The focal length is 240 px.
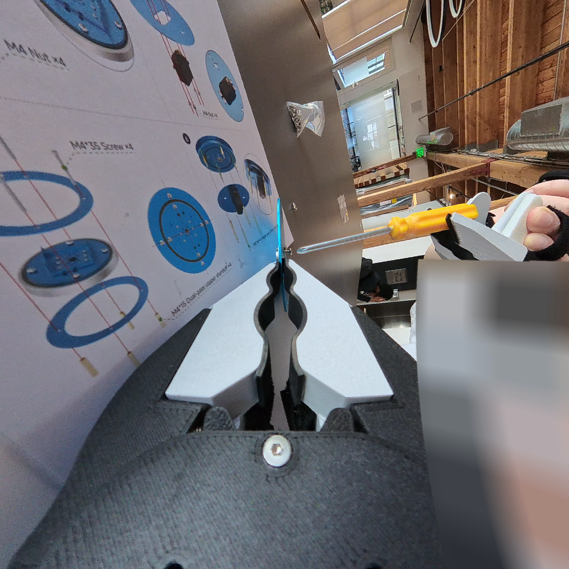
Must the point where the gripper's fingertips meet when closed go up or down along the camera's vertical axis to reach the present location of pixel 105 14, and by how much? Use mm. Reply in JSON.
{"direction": "up", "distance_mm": 88}

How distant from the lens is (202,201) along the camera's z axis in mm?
126

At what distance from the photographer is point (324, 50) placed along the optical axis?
0.636 meters

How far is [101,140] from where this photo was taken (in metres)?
0.083

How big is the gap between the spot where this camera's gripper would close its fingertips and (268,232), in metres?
0.050

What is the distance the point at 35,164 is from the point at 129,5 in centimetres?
9.3

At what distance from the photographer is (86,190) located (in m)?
0.076

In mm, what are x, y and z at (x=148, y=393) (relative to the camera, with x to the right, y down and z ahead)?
(-37, 30, 65)

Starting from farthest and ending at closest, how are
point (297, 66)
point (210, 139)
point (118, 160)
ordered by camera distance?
1. point (297, 66)
2. point (210, 139)
3. point (118, 160)

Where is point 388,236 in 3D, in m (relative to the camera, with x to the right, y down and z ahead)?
(1.190, -0.557, 2.744)

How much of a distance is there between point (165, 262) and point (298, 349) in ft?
0.216

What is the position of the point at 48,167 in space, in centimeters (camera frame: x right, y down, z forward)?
(-6.7, -3.3, 6.8)

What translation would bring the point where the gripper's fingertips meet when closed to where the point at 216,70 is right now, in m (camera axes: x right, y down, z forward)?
(-0.044, -0.125, 0.002)

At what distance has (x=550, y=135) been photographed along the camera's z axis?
2.258 m

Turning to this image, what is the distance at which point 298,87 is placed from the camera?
1.124 feet

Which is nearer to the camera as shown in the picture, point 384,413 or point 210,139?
point 384,413

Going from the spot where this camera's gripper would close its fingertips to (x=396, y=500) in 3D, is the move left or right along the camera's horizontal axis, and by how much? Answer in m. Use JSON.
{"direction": "right", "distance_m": 0.021}

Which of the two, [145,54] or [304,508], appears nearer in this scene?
[304,508]

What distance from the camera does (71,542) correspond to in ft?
0.129

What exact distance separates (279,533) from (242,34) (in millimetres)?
299

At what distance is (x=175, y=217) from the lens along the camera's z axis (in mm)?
108

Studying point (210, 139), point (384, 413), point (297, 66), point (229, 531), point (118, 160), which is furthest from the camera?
point (297, 66)

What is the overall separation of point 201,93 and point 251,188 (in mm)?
60

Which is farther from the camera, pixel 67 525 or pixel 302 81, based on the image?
pixel 302 81

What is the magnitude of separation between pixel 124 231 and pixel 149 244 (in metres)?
0.010

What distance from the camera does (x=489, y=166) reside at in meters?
3.886

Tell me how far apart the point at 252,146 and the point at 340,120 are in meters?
0.710
